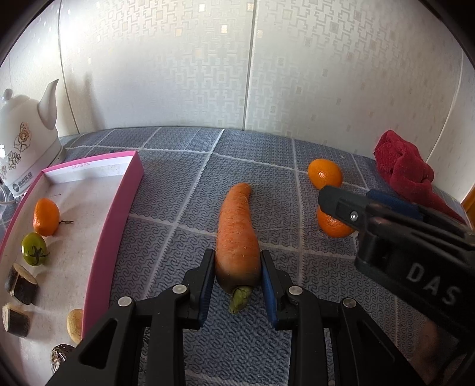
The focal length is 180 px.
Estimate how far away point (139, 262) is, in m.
0.12
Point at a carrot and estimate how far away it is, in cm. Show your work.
Location: (238, 252)
Opposite edges: (215, 248), (259, 247)
Apparent span = sqrt((259 - 215)^2 + (248 - 247)^2) = 44 px
Actual span ≈ 2.7 cm
Distance = focal length * actual span / apparent span = 180 * 2.7 / 44 = 11.0 cm
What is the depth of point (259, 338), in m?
0.09
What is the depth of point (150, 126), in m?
0.27
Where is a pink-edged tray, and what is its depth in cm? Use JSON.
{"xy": [93, 191], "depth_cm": 16.3}
